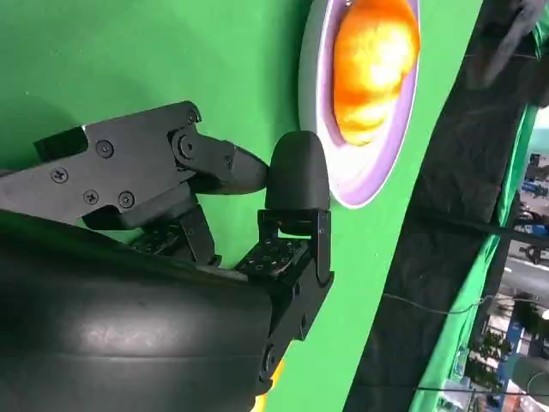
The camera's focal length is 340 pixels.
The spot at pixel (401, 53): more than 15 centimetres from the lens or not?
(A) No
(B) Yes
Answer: (B)
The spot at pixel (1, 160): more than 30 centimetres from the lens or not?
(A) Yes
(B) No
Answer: (B)
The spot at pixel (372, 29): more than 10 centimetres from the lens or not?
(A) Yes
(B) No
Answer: (A)
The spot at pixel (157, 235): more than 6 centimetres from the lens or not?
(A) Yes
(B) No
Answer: (A)
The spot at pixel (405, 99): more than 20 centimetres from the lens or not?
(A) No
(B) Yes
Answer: (B)
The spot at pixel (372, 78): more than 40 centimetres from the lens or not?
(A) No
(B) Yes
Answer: (A)
